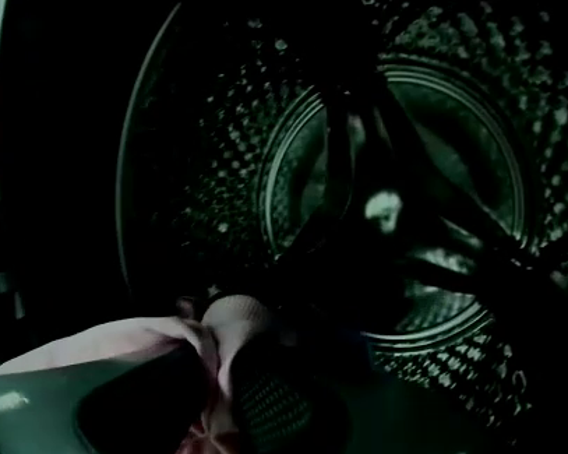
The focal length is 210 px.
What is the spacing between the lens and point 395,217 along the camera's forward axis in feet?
1.253

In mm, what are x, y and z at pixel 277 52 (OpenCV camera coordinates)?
(4, -243, 255)

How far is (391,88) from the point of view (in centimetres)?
31.3

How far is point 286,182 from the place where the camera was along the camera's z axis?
1.533ft

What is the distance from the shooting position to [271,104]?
350 mm

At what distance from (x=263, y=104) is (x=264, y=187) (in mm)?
187

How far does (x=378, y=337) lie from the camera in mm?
399

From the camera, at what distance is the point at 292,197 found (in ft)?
1.522

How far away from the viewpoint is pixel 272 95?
33.6 centimetres

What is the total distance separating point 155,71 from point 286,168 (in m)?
0.370

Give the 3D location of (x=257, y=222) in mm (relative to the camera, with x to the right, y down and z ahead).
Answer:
(-60, -10, 487)

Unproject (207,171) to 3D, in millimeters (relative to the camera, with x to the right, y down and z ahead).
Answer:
(-122, -94, 326)

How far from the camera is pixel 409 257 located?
37.0 centimetres

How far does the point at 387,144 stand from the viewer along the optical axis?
1.148 ft
